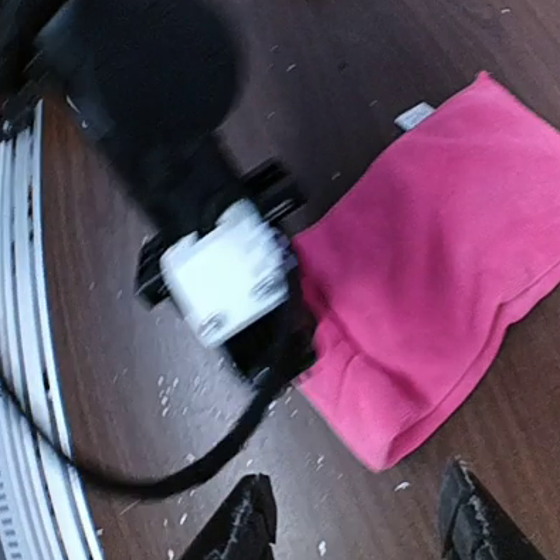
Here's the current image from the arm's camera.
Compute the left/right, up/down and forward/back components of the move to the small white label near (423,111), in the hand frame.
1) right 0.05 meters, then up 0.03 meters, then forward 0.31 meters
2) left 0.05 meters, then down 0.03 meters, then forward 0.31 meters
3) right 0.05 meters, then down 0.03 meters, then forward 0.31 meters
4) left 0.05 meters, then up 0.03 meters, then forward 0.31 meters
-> 1
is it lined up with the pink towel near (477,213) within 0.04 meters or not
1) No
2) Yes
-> 1
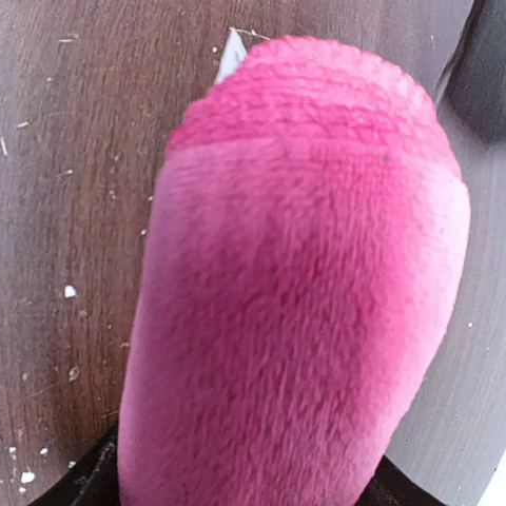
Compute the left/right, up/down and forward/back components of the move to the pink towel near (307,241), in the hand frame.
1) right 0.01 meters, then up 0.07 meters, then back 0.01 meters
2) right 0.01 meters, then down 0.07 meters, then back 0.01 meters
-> 1
